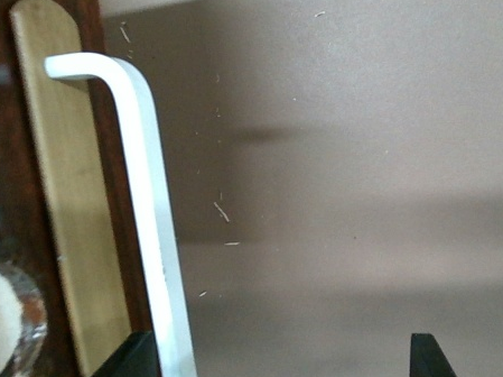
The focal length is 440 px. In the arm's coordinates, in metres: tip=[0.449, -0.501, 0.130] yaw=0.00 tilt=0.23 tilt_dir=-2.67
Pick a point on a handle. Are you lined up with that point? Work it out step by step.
Handle: pixel (127, 84)
Spot straight below the gripper: (337, 232)
Gap right in the image ≈ -0.047 m
Gap up in the image ≈ 0.096 m
Image right, in the arm's axes = (cos(yaw), sin(yaw)) = (cos(0.00), sin(0.00)) = (1.000, 0.000)
Image up, in the arm's axes = (-sin(yaw), cos(yaw)) = (0.000, 1.000)
Move = gap right · image right + gap up · image up = -0.047 · (1.000, 0.000) + 0.096 · (0.000, 1.000) = (-0.047, 0.096) m
Goal = tip + move = (0.449, -0.501) + (-0.047, 0.096) = (0.402, -0.405) m
Length of the move = √((-0.047)² + 0.096²) = 0.107 m
Lined up (within 0.02 m)? 0.107 ≥ 0.02, so no
